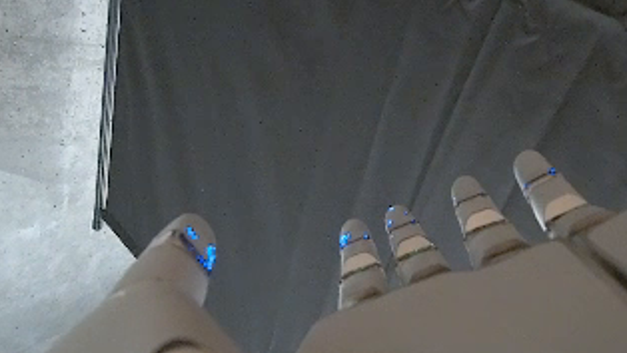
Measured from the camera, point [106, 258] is 133.2 centimeters away.
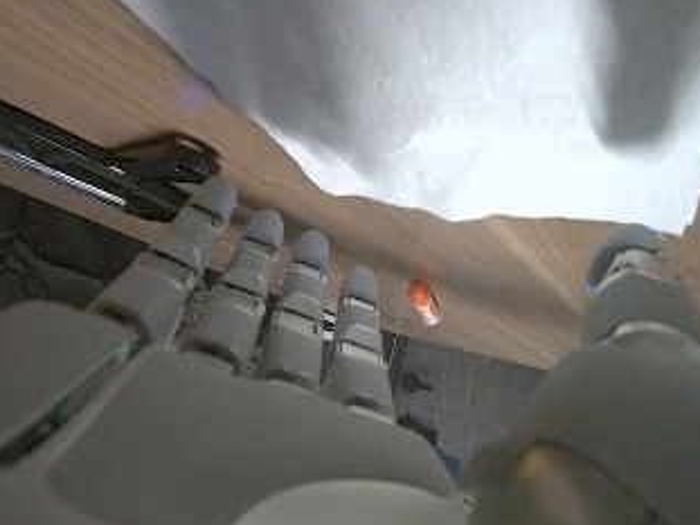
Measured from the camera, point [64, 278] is 66.3 centimeters away.
